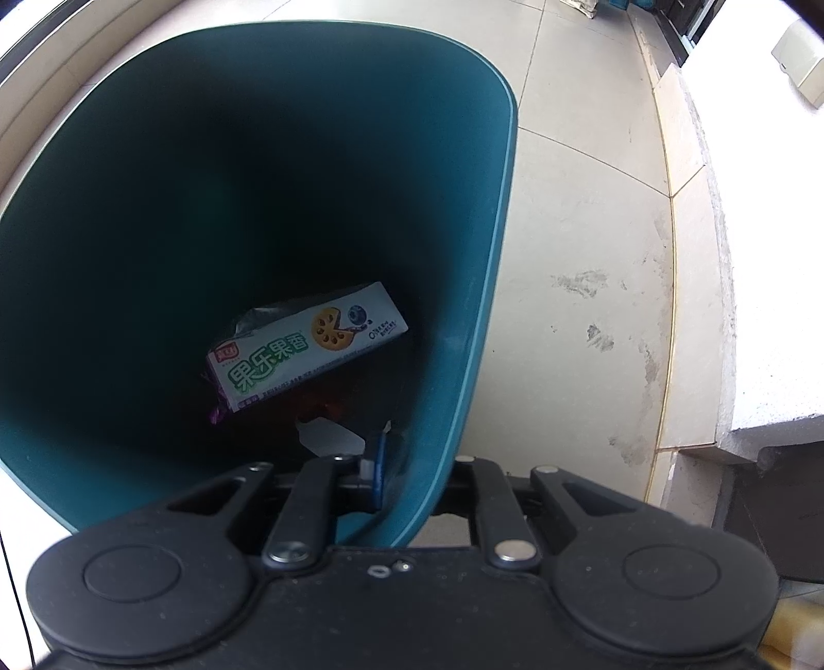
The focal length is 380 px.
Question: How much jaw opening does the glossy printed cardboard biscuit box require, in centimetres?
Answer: 5.2

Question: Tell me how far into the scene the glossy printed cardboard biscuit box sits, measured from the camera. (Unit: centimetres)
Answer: 30.0

